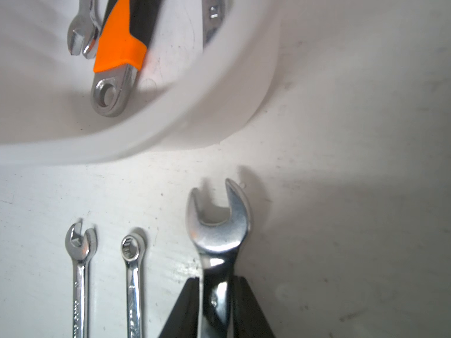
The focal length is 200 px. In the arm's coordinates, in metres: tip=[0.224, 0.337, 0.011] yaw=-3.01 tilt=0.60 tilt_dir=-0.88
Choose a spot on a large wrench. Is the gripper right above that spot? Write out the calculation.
Large wrench: pixel (218, 226)
Going straight down, the gripper lands at: (212, 288)
Offset right in the image ≈ 0.005 m
Offset up in the image ≈ 0.029 m
Image right, in the arm's axes = (cos(yaw), sin(yaw)) = (cos(-3.01), sin(-3.01)) = (-0.991, -0.131)
Image up, in the arm's axes = (-sin(yaw), cos(yaw)) = (0.131, -0.991)
Move = offset right × image right + offset up × image up = 0.005 × (-0.991, -0.131) + 0.029 × (0.131, -0.991) = (-0.001, -0.029) m
Goal = tip + move = (0.224, 0.337) + (-0.001, -0.029) = (0.223, 0.308) m
Distance to move = √((-0.001)² + (-0.029)²) = 0.029 m
Lined up (within 0.02 m)? 0.029 ≥ 0.02, so no
